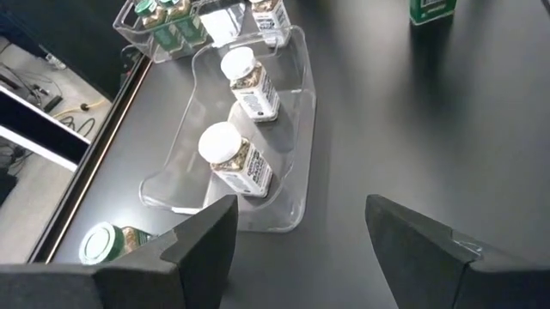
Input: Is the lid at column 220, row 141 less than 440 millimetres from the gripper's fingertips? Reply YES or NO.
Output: YES
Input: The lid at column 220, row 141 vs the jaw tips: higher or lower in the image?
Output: higher
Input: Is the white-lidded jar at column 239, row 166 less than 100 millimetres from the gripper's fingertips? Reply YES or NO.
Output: NO
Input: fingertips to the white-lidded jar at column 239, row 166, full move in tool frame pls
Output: left: 52 millimetres, down: 57 millimetres, forward: 184 millimetres
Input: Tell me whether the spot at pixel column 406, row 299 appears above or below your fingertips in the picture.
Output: below
